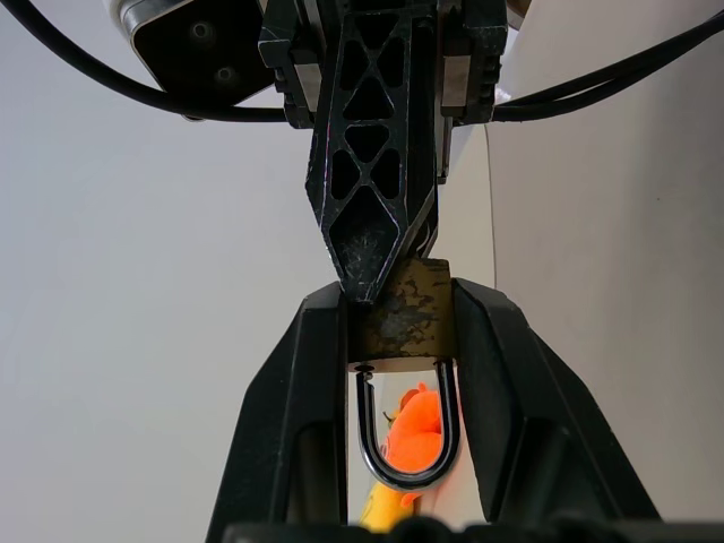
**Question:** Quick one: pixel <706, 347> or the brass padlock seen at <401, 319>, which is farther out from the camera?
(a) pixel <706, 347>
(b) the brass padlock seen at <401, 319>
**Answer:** a

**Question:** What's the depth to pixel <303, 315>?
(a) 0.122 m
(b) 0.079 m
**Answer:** b

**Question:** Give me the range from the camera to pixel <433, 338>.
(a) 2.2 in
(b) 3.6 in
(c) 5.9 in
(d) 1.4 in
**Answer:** b

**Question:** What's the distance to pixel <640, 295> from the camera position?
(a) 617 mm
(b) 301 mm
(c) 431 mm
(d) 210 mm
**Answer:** d

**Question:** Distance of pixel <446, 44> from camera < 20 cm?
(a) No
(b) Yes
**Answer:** b

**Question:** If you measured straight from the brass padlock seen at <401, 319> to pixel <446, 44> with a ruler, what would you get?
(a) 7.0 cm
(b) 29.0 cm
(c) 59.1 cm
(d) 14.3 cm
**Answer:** a

